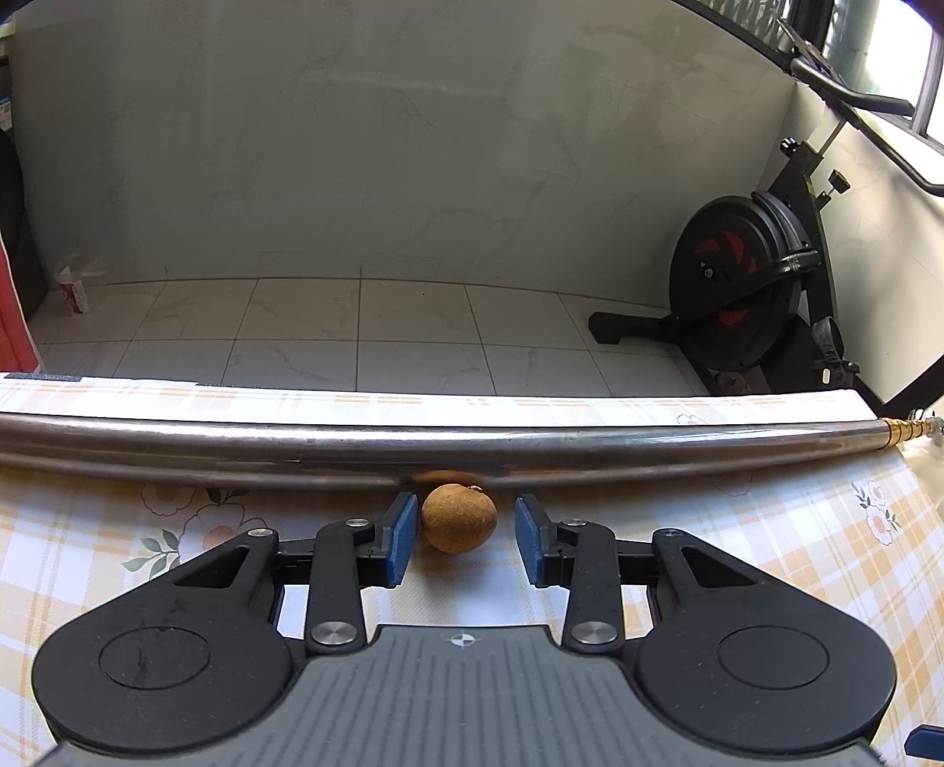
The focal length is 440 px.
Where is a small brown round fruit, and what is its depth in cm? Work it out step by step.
Location: (460, 517)
Edges: (459, 484), (459, 553)
Size in the image = 553 - 484 = 69 px
Actual size ~ 2.6 cm
Depth = focal length * actual size / size in the image = 440 * 2.6 / 69 = 16.6 cm
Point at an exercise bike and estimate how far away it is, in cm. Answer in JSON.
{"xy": [749, 259], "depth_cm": 86.5}
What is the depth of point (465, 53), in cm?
77.9
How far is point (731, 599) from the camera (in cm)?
6.1
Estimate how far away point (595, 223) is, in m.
1.15
